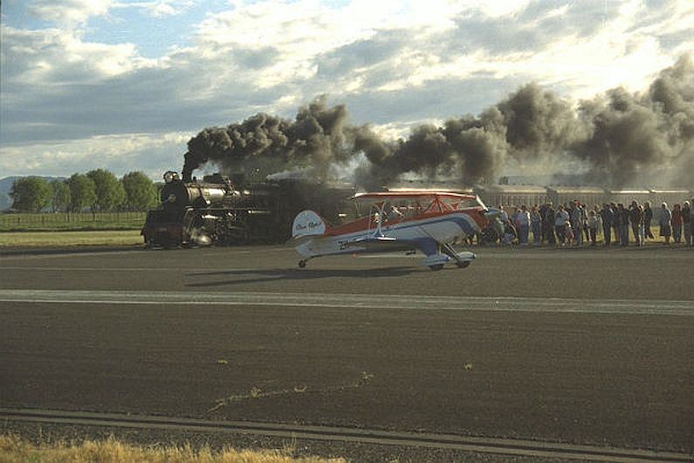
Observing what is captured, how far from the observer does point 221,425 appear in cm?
698

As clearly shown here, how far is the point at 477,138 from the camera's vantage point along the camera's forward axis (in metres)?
50.4

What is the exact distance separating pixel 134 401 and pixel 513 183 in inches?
2158

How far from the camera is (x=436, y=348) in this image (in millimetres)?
10156

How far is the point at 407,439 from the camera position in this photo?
21.0 feet

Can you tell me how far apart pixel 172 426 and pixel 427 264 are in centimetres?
1572

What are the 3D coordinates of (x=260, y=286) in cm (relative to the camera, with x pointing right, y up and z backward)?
(-199, -126, -1883)

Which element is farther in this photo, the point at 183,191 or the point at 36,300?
the point at 183,191

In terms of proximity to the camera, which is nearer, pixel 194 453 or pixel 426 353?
pixel 194 453

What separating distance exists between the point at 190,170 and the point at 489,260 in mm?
24117

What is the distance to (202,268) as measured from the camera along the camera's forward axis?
2466cm

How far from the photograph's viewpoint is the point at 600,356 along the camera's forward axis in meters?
9.41

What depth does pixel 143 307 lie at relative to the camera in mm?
15000

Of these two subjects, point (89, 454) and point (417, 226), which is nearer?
point (89, 454)

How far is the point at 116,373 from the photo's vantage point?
9.19m

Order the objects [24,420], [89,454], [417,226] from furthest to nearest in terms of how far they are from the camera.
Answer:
[417,226] > [24,420] > [89,454]

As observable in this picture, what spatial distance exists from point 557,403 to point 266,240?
35.8 m

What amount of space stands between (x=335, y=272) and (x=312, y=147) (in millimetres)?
29293

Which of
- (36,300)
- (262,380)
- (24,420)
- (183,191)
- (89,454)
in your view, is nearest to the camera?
(89,454)

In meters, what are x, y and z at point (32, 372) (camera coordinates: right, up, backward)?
(-3.59, -1.61, -9.34)

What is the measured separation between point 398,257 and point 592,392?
67.7 ft

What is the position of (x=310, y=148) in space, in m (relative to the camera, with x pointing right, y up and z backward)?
(-2.30, 5.17, -51.22)

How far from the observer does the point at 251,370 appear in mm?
9172
